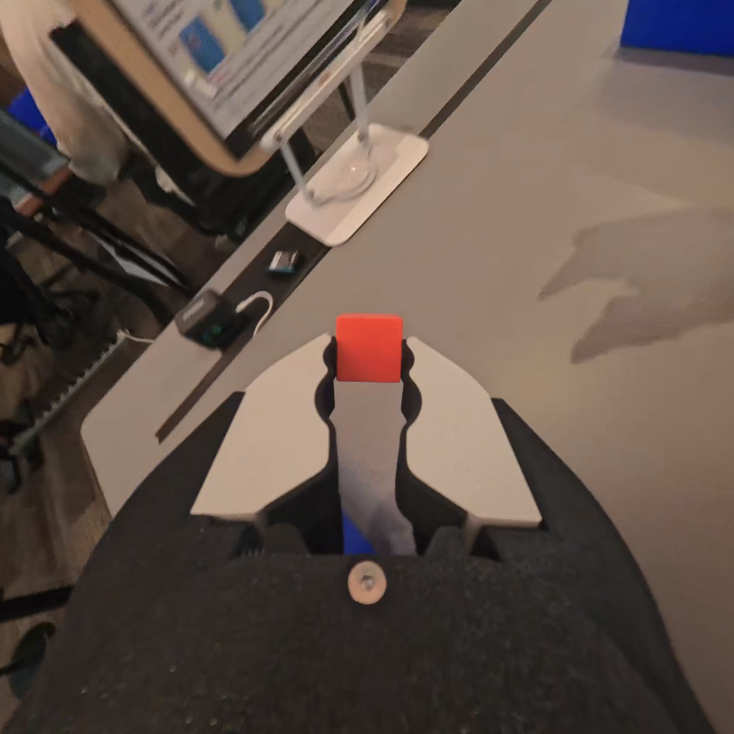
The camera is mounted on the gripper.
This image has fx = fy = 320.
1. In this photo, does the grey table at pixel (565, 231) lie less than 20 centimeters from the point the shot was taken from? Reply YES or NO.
NO
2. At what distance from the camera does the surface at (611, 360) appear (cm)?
Close to 30.7 centimeters.
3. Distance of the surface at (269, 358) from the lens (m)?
Its depth is about 0.461 meters.
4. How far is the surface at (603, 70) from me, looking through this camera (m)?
Its depth is about 0.429 meters.
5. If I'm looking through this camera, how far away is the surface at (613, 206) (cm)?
36.0 centimeters or so.
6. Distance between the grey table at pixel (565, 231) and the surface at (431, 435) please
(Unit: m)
0.402 meters
